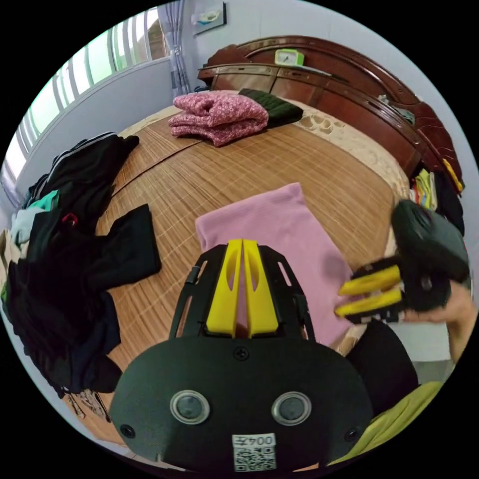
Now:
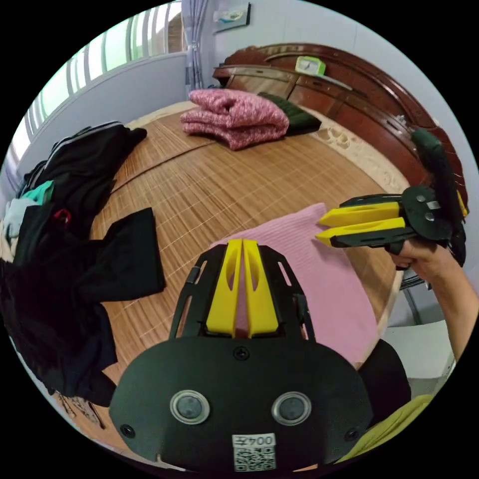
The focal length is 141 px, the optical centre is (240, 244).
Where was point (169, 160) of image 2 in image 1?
[161, 162]
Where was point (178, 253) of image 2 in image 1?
[171, 238]
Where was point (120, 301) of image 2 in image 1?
[124, 285]
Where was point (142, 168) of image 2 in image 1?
[137, 172]
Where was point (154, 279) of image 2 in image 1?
[152, 262]
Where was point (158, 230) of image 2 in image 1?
[154, 222]
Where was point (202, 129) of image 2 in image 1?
[188, 131]
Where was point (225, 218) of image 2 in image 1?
[210, 205]
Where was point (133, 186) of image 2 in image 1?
[131, 188]
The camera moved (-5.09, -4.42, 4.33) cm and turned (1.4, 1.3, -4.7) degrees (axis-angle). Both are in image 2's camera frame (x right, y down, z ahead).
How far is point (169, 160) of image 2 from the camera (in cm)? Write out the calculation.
Same point in image 1: (161, 162)
Lens distortion: too large to triangulate
Depth: about 46.8 cm
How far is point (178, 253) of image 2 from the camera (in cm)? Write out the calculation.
Same point in image 1: (171, 238)
Lens distortion: too large to triangulate
Depth: about 32.2 cm
